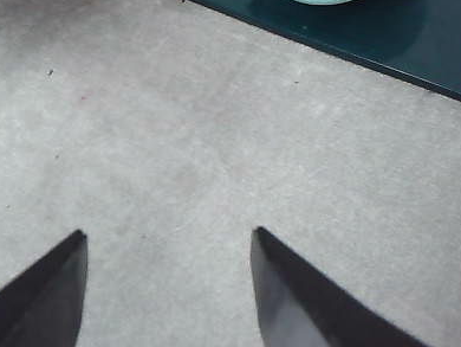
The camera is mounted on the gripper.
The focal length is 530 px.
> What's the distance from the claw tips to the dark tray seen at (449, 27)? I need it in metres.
Around 0.286 meters
